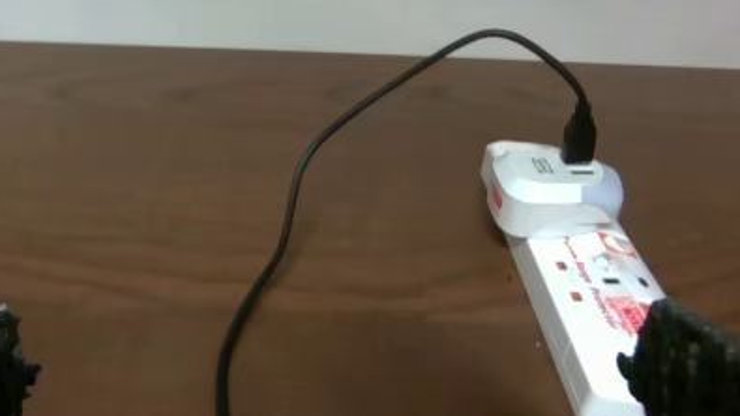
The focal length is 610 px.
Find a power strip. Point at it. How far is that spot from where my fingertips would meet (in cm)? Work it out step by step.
Where the fingertips would meet: pixel (315, 370), depth ≈ 9.5 cm
Power strip: pixel (591, 283), depth ≈ 30.2 cm
Forward = object depth - fingertip depth = 30.2 - 9.5 = 20.7 cm
Right of the fingertips ≈ 13.7 cm
Down from the fingertips ≈ 3.3 cm
Total distance = √(forward² + right² + down²) = √(20.7² + 13.7² + 3.3²) = 25.0 cm
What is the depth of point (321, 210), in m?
0.390
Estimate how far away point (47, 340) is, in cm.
29.8
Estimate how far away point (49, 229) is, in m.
0.369
